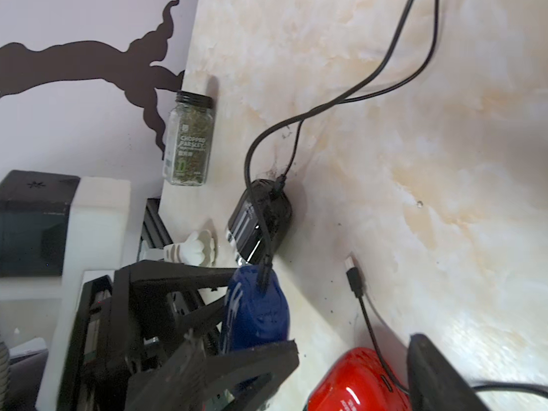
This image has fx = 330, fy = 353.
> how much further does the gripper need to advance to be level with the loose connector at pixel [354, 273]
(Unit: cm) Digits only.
10.8
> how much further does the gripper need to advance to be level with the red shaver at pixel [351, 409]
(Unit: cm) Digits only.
4.6
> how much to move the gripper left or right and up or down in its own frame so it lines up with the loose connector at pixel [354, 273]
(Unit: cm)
right 3.1 and down 7.1
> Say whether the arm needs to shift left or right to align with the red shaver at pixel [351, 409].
right
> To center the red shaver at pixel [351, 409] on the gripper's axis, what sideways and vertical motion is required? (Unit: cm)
right 2.5 and down 10.5
